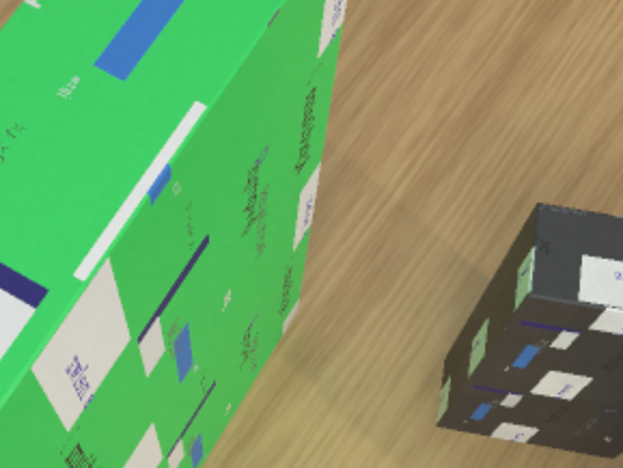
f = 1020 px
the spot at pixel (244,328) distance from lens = 41.1 centimeters.
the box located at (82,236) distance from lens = 22.1 centimeters.
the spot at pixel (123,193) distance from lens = 22.6 centimeters.
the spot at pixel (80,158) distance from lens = 22.9 centimeters.
